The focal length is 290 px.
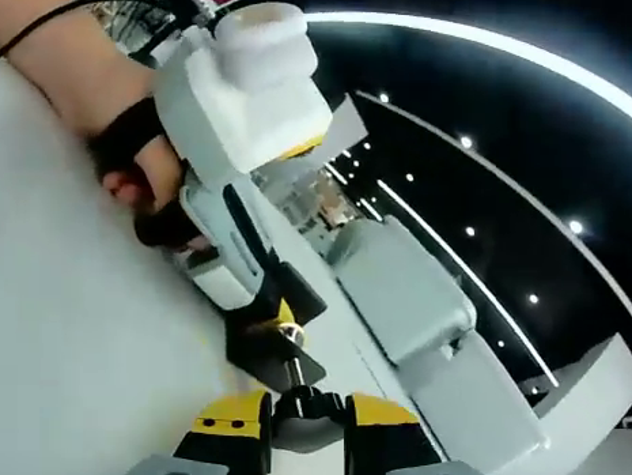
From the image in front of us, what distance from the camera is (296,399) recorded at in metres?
0.101

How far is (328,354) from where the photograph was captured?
310mm

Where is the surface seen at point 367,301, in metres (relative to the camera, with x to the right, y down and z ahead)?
(0.159, 0.194, 0.855)

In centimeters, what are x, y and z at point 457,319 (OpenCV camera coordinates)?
(39.0, 21.9, 70.0)

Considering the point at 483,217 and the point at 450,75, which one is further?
the point at 483,217

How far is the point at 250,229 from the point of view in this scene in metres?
0.175

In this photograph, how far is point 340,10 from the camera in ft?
9.003

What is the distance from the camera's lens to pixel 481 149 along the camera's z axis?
2.944m

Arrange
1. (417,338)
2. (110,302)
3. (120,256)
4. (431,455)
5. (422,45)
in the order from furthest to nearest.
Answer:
(422,45) → (417,338) → (120,256) → (110,302) → (431,455)

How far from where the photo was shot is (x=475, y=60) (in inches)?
84.65

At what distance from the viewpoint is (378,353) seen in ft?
2.269

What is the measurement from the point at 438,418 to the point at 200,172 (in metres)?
0.770

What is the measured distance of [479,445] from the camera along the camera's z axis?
0.482 metres

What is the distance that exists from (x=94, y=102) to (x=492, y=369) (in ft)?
2.667

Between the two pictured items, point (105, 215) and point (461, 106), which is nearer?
point (105, 215)

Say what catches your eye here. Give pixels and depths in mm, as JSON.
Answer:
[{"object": "fixture", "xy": [296, 368], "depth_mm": 133}, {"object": "knob", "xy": [298, 407], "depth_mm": 96}]

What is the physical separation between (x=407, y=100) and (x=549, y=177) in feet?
7.265

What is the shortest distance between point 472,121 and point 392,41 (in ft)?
4.604
